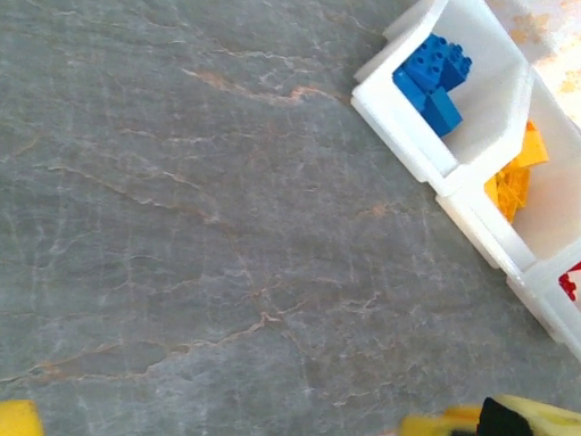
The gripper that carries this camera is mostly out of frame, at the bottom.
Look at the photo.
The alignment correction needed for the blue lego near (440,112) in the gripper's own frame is 6.5 inches right and 0.5 inches up.
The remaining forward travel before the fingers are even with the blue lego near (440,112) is 13.8 inches.
